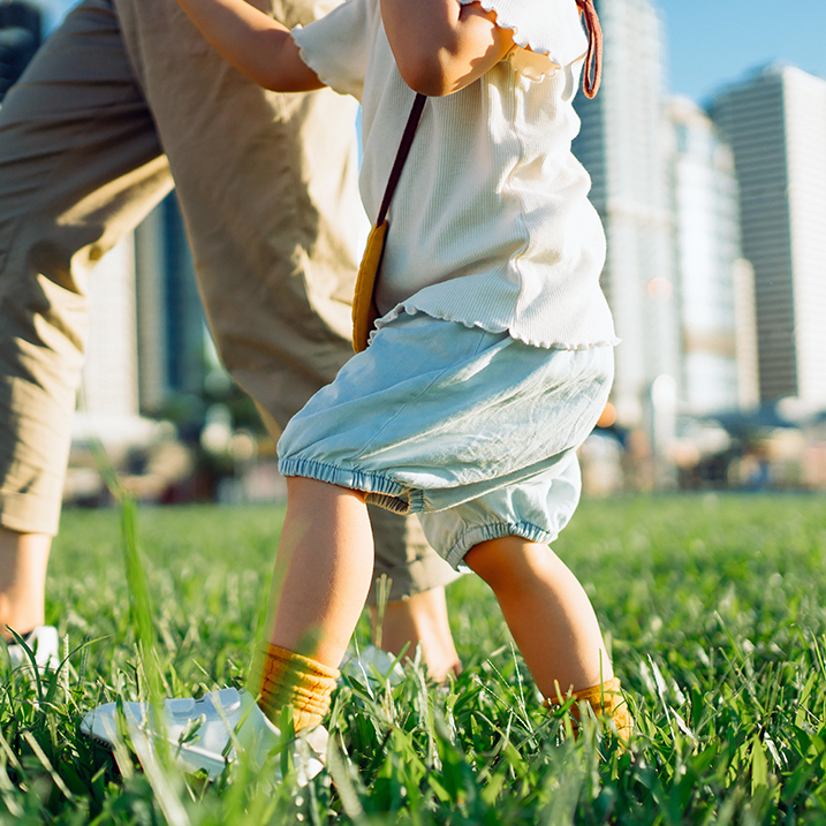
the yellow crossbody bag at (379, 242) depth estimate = 40.1 in.
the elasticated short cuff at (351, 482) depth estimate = 37.2 in.
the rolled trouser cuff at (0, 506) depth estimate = 52.7 in.
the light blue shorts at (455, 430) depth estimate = 38.0 in.
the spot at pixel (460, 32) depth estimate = 36.8 in.
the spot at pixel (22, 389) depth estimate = 54.2 in.
